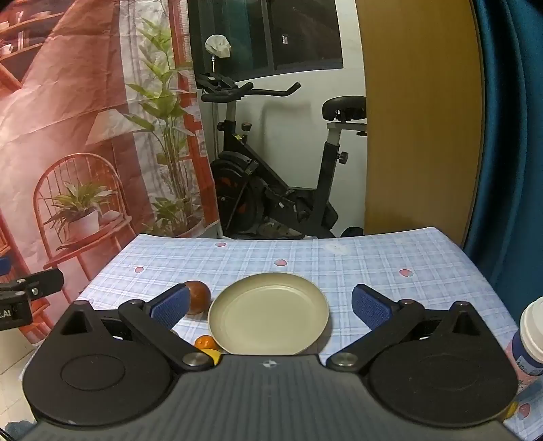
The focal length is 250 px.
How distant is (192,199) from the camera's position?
1.27 meters

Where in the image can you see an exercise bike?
(271, 189)

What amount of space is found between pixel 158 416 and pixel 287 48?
169.7cm

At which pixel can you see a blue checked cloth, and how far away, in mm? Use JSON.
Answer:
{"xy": [373, 265], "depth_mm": 500}

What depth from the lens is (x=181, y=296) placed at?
0.380ft

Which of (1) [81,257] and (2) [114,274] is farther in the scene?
(1) [81,257]

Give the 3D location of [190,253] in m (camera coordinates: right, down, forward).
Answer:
(-0.196, 0.083, 0.618)

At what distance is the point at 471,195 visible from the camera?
489mm

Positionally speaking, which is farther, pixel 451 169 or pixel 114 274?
pixel 114 274

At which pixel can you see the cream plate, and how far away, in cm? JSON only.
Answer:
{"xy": [267, 313], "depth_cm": 41.4}

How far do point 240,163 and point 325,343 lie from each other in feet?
3.61

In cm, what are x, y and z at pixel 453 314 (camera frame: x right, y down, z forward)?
(6.3, 3.2, 6.4)

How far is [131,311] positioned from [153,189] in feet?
3.69

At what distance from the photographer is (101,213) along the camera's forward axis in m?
0.88

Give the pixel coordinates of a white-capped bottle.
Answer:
[529, 335]

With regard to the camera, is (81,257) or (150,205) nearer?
(81,257)

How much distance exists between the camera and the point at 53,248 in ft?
2.34

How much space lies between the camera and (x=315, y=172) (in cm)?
142.2

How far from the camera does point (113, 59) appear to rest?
736 millimetres

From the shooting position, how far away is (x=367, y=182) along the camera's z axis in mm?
669

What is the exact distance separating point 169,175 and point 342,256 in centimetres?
91.7
